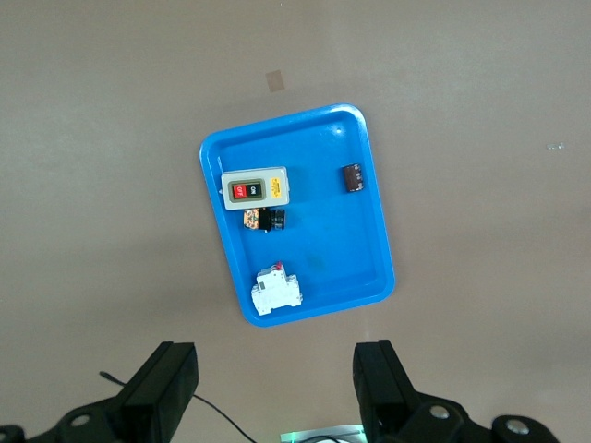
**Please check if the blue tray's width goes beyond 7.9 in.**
yes

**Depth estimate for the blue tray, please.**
about 24.6 in

